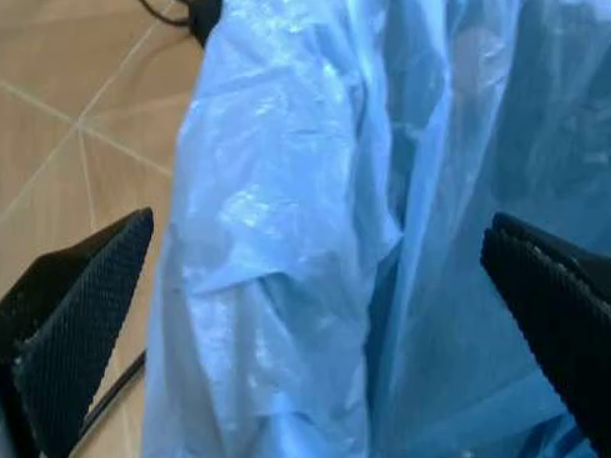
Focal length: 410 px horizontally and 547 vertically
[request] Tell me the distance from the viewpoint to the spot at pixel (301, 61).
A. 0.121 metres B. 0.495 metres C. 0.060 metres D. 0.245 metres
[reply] A. 0.121 metres
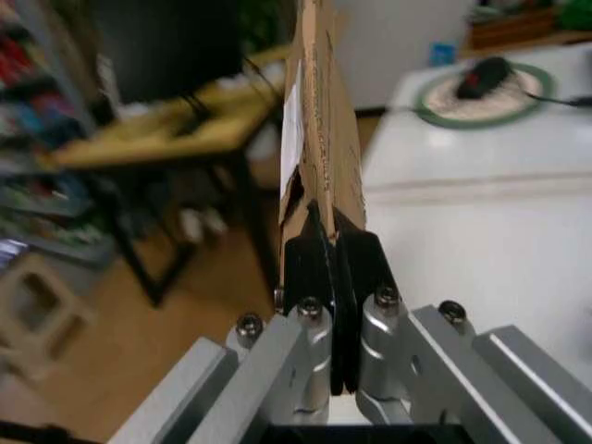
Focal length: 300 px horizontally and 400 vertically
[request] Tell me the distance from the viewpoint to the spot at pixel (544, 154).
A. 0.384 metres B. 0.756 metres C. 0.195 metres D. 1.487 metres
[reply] A. 0.384 metres
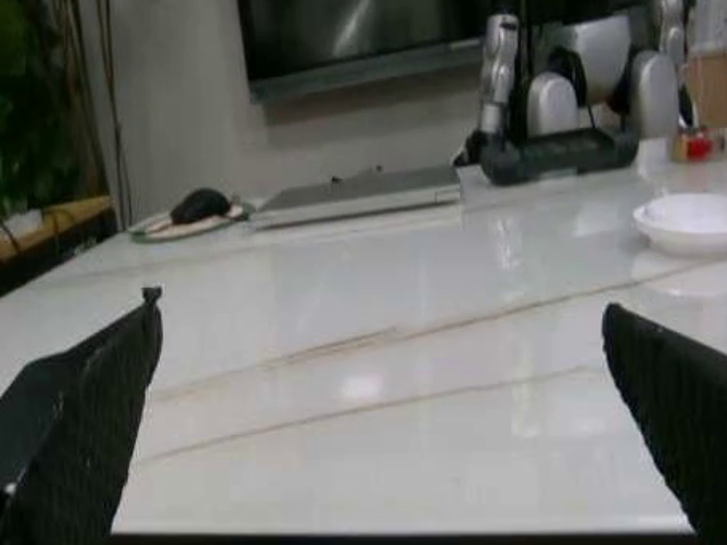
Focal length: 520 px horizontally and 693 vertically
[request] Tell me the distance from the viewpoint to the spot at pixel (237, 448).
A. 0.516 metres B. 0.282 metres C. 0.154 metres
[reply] B. 0.282 metres
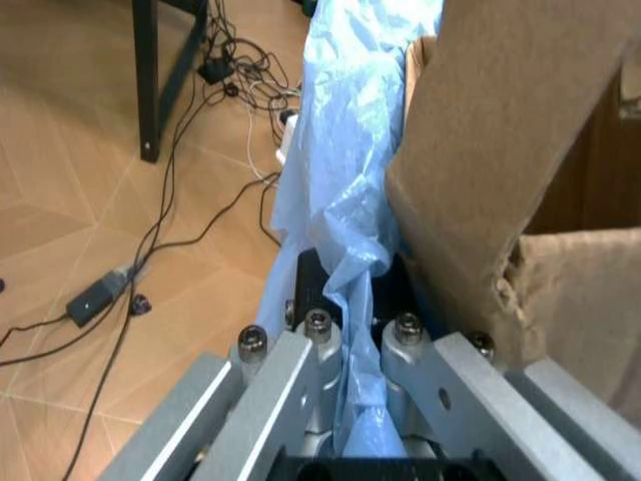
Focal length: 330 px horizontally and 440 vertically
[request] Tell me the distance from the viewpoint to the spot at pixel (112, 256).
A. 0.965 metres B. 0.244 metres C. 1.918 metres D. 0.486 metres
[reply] A. 0.965 metres
